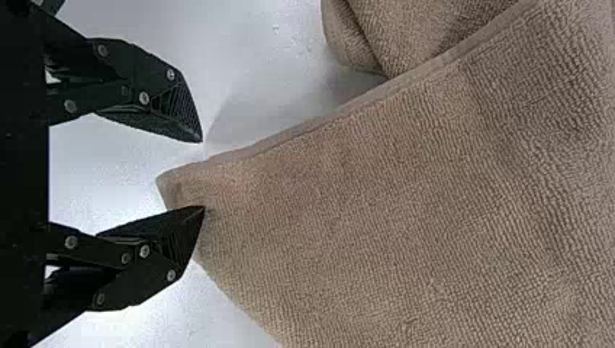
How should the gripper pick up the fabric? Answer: pinch it gently by the corner
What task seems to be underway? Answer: grasping or folding a towel
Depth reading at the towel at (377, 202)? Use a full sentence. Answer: The camera sees the towel at (377, 202) at a depth of 19.2cm.
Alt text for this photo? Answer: A black two-fingered gripper reaches for the corner of a brown towel on a white surface.
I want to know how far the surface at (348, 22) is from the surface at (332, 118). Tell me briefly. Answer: Straight-line distance, the surface at (348, 22) to the surface at (332, 118): 5.7cm.
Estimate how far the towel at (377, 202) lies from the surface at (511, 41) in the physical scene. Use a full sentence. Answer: The distance separating the surface at (511, 41) and the towel at (377, 202) is roughly 11.3cm.
